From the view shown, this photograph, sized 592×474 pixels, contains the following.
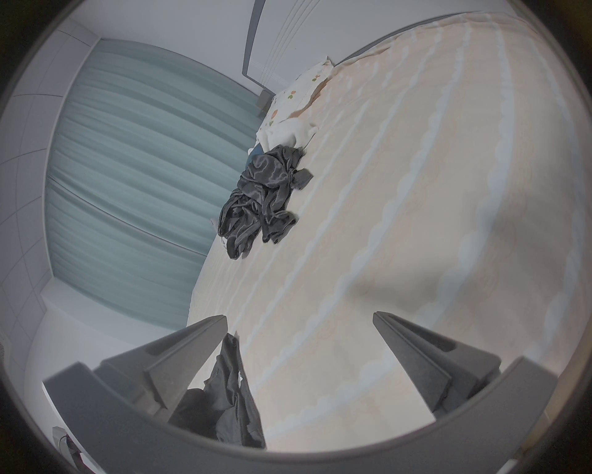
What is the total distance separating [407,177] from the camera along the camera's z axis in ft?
0.429

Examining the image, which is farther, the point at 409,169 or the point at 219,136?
the point at 219,136

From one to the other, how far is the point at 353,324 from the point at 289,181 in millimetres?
292

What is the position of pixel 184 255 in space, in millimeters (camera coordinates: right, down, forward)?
(-1262, 206, 1579)

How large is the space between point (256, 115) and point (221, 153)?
0.488 meters

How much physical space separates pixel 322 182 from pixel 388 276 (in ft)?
0.596

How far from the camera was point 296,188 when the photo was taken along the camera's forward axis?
31.4 cm

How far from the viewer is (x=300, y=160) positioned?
14.39 inches

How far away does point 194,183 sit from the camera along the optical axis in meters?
1.318

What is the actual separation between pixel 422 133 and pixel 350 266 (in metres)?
0.166

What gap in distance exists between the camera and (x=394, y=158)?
5.87 inches

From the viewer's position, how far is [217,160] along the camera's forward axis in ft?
4.299

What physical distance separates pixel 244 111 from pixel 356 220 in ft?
5.356

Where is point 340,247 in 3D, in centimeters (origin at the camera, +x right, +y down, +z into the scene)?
(4.9, 1.0, 17.2)

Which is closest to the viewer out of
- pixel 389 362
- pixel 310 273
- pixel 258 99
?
pixel 389 362

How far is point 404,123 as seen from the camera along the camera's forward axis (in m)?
0.148

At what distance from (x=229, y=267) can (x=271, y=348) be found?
1.258 feet

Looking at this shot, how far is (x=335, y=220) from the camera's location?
0.635 feet

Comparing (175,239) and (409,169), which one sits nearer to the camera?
(409,169)

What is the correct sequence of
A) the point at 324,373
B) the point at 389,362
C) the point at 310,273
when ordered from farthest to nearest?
the point at 310,273 > the point at 324,373 > the point at 389,362

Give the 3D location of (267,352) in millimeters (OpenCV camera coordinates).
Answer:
(-41, 165, 197)

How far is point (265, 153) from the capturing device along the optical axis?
362 millimetres

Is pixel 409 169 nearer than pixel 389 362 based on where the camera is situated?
No
